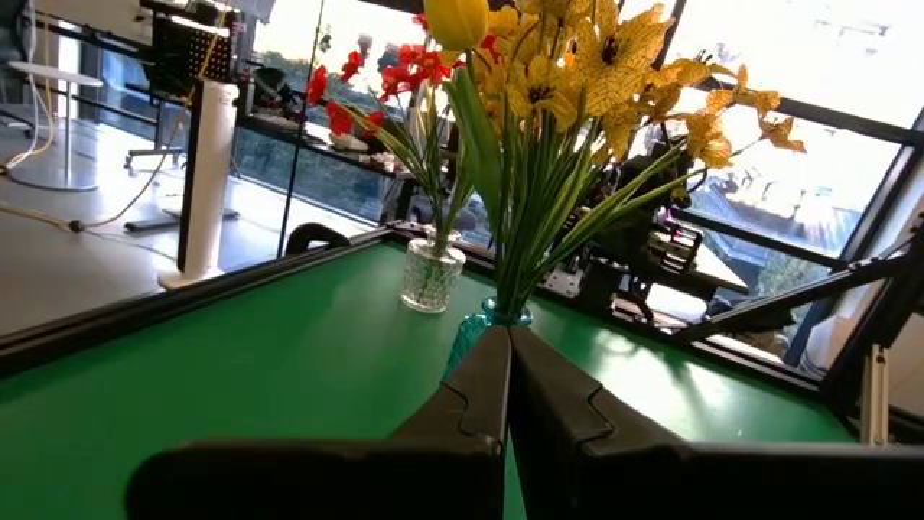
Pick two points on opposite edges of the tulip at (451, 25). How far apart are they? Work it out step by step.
Physical span ≈ 3.3 cm
Edges: (429, 25), (487, 25)
Apparent span = 487 - 429 = 58 px
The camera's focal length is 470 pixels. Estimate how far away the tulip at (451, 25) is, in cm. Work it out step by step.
Distance from the camera = focal length · physical span / apparent span = 470 · 3.3 / 58 = 26.7 cm
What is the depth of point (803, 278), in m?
3.24
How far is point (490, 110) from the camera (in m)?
0.26
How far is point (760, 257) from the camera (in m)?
3.31
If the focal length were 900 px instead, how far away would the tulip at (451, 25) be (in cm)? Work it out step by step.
Distance from the camera = focal length · physical span / apparent span = 900 · 3.3 / 58 = 51.2 cm
